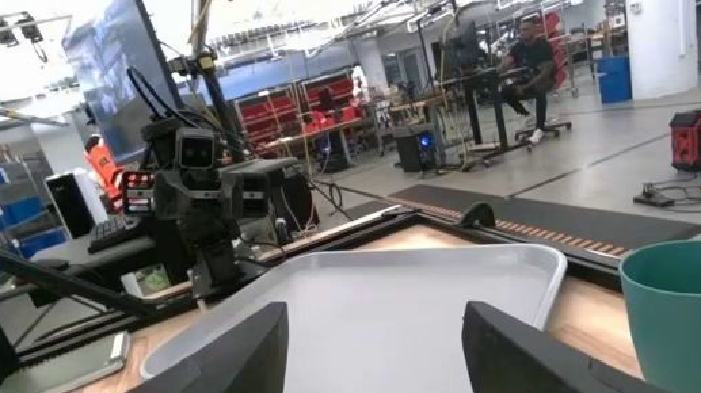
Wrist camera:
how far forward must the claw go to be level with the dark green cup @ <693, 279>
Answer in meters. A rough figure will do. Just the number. 0.17
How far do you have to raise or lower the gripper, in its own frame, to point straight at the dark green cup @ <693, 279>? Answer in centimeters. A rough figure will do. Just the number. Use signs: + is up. -7
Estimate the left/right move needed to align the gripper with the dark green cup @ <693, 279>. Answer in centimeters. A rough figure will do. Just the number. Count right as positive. 23
